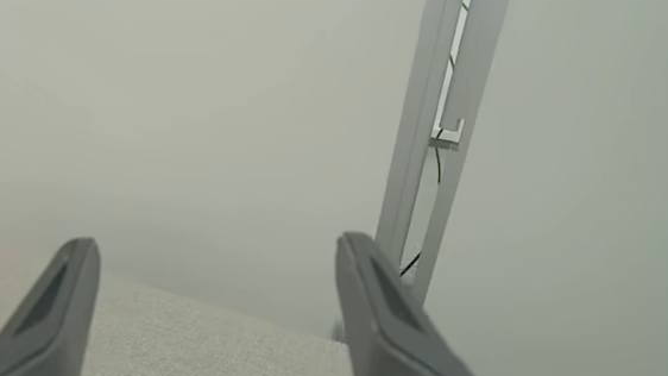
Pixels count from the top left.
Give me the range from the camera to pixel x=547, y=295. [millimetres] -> Close to 681 mm.
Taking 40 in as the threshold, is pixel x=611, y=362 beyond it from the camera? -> Nope
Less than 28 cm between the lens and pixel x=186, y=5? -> Nope
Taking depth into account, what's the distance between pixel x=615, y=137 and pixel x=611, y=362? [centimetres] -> 24.0 cm or so.
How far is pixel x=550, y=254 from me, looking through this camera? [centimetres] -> Approximately 66.7 cm.
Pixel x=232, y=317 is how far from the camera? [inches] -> Depth: 17.1 in.
